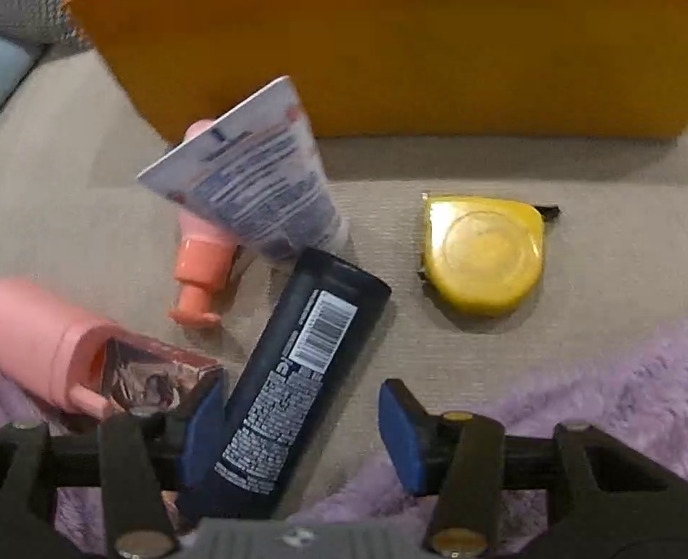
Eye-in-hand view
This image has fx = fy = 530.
**For this image, determine the depth of the beige sofa seat at [633, 225]. Reply in plain English.**
The distance between the lens and the beige sofa seat at [633, 225] is 24 centimeters.

**What is the depth value of the dark blue tube at [294, 389]? Reply in plain English.**
In this image, the depth of the dark blue tube at [294, 389] is roughly 21 centimeters.

**Work out whether pixel [292, 309] or pixel [435, 158] is the more distant one. Reply in plain English.**
In this photo, of pixel [292, 309] and pixel [435, 158], the more distant one is pixel [435, 158].

**How far from the camera would you say pixel [296, 354] is? Reply in plain English.**
Pixel [296, 354] sits 21 centimeters from the camera.

**Guess how far pixel [413, 363] is from the lens. Reply in plain English.**
From the viewpoint of this photo, pixel [413, 363] is 23 centimeters away.

**how far away is the beige sofa seat at [633, 225] from the dark blue tube at [294, 389]
Reply in plain English.**
The distance separating the dark blue tube at [294, 389] and the beige sofa seat at [633, 225] is roughly 18 centimeters.

